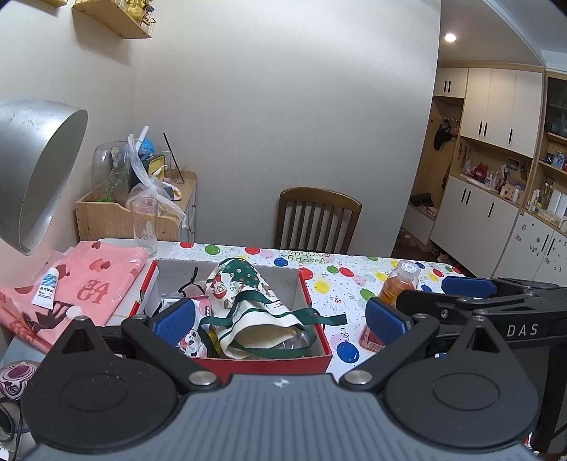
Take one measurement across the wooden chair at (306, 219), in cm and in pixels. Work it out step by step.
True size ~ 43.8 cm
Endpoints: (277, 216), (356, 225)
Apparent size = sqrt((356 - 277)**2 + (225 - 216)**2) = 80 px
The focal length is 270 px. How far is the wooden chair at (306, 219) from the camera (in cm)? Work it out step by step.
Distance from the camera = focal length * true size / apparent size = 270 * 43.8 / 80 = 147.8 cm
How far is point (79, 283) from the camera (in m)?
0.461
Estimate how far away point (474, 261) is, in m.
2.095
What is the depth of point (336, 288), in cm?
65.3
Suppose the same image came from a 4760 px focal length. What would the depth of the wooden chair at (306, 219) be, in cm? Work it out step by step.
Distance from the camera = focal length * true size / apparent size = 4760 * 43.8 / 80 = 2606.1 cm
